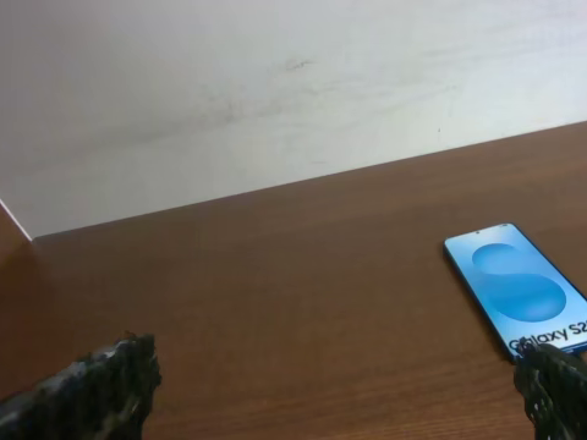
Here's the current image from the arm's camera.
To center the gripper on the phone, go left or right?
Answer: right
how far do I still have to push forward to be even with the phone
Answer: 6.7 inches
